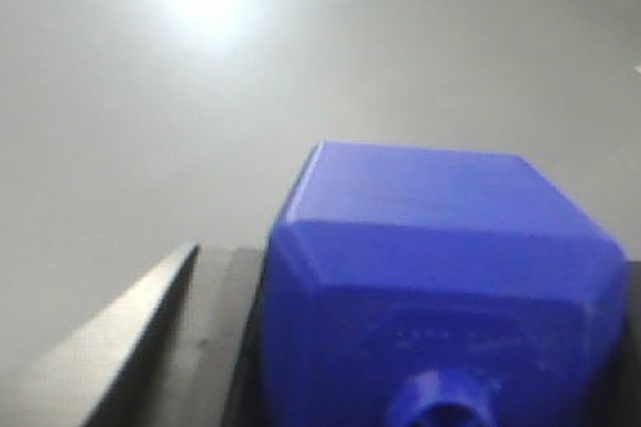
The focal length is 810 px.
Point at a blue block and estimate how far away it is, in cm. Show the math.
Position in the image: (444, 297)
Endpoints: (262, 349), (604, 372)
Size in the image = sqrt((604 - 262)^2 + (372 - 349)^2) = 343 px
Physical size ≈ 4.0 cm
Depth = focal length * physical size / size in the image = 810 * 4.0 / 343 = 9.4 cm
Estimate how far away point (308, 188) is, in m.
0.11
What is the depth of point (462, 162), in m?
0.14
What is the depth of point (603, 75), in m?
1.82
